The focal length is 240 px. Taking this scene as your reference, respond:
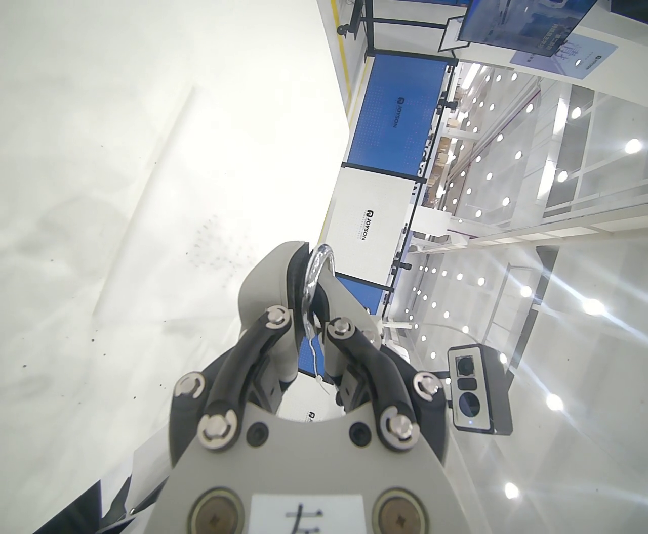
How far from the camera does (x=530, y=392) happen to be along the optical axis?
4.618 m

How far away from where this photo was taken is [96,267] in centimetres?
16.4

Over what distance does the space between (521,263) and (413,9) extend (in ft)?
20.152

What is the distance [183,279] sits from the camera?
0.249 metres

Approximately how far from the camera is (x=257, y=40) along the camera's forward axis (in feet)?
0.766

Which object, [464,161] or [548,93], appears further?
[464,161]

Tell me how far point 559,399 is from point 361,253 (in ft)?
15.195

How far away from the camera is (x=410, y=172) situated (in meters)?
3.048

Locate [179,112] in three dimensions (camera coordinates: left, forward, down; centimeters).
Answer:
(10.6, 18.3, -12.2)

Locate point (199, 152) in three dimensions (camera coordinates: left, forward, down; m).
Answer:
(0.104, 0.214, -0.104)

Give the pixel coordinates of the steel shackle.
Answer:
(317, 263)

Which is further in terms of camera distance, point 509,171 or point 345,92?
point 509,171

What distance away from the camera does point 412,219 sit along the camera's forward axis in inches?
122.10

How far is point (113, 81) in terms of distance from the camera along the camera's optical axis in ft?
0.437

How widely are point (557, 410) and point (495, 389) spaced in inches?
243.29

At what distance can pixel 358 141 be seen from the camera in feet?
10.407

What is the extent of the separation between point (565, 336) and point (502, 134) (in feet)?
15.437
